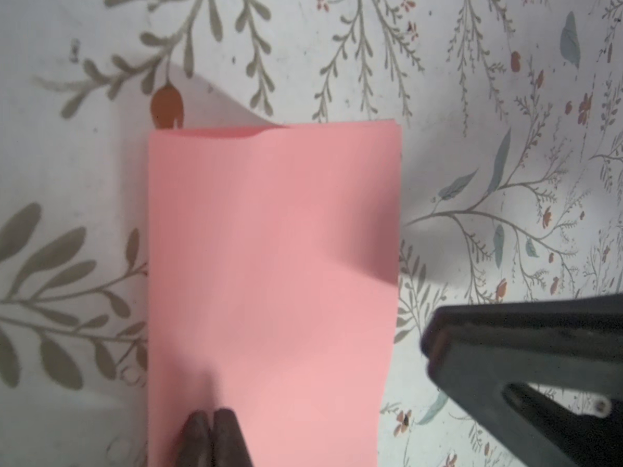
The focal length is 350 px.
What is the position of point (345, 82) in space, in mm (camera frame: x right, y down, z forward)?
(8, -41, 108)

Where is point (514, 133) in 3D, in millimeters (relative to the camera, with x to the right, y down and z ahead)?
(88, -43, 191)

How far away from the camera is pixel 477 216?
0.182 m

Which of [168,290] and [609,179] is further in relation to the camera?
[609,179]

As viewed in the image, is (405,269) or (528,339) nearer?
(528,339)

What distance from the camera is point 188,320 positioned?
0.273ft

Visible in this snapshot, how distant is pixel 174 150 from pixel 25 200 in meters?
0.032

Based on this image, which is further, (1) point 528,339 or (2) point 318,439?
(2) point 318,439

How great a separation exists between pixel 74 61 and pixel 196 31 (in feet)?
0.090

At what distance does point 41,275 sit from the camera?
0.058m

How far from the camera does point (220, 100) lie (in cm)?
8.0

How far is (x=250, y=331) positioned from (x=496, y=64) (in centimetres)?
14.4

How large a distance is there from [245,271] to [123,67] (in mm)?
55

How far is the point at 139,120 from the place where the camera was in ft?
0.220

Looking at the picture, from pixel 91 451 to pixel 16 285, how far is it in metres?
0.042

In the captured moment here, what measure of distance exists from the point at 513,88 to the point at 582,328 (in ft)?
0.375

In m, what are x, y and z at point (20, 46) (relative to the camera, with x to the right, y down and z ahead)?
(-0.050, -0.031, 0.050)

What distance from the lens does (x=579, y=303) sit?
11.3cm

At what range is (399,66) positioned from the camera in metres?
0.124

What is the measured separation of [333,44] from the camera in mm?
102

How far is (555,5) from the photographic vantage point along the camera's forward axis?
0.193 m

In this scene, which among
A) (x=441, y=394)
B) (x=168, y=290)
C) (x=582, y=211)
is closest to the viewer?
(x=168, y=290)

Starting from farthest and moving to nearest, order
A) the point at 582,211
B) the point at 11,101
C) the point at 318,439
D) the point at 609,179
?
the point at 609,179 → the point at 582,211 → the point at 318,439 → the point at 11,101
